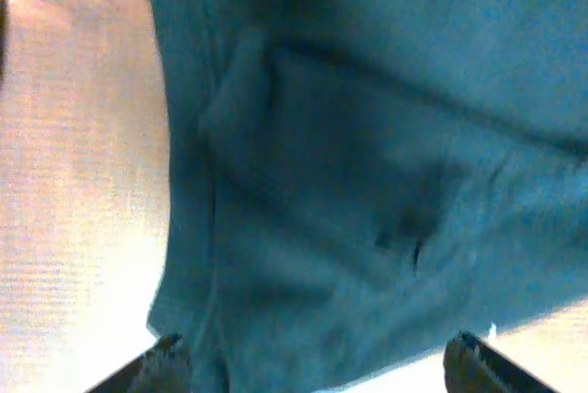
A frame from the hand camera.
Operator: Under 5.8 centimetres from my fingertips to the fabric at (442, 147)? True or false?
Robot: False
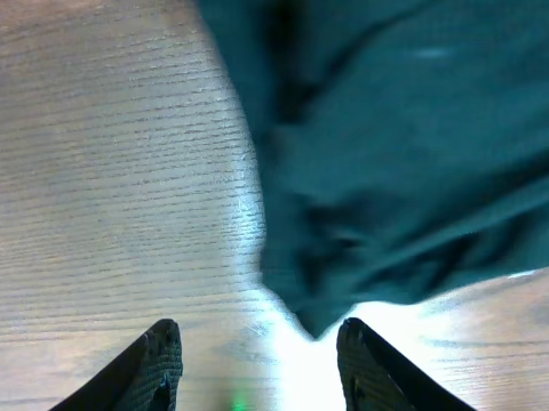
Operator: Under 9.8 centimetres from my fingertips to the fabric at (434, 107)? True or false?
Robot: False
